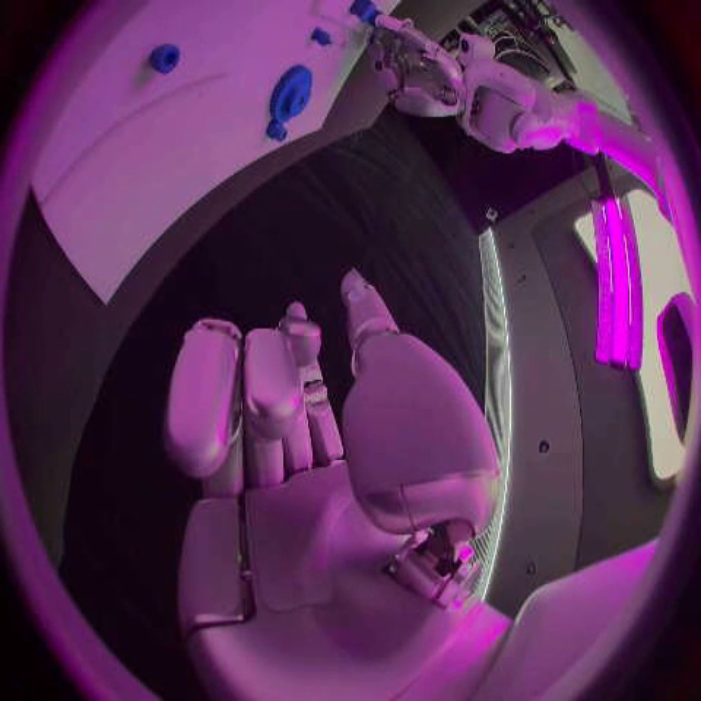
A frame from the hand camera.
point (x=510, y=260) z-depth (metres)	1.91
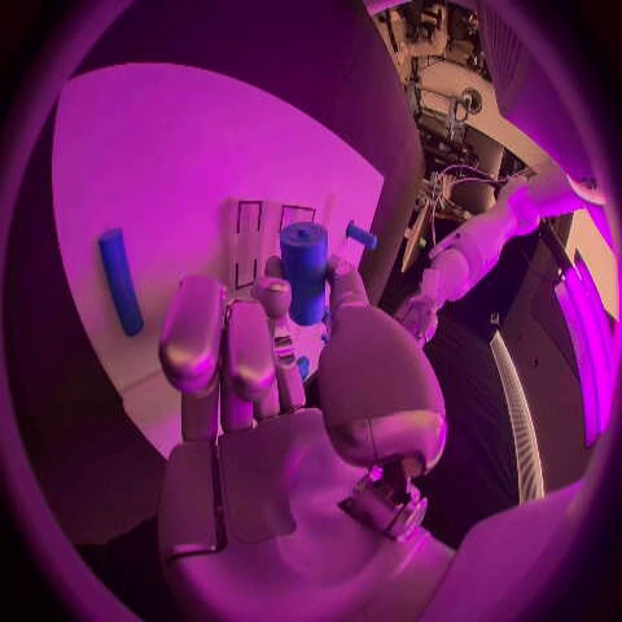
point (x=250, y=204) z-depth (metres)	0.11
